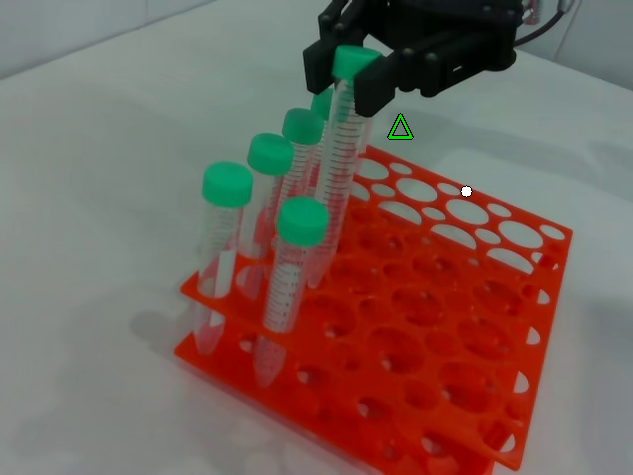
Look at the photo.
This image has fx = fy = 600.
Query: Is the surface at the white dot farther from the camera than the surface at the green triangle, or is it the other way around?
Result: The surface at the green triangle
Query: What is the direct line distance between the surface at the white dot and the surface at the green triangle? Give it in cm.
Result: 17.2 centimetres
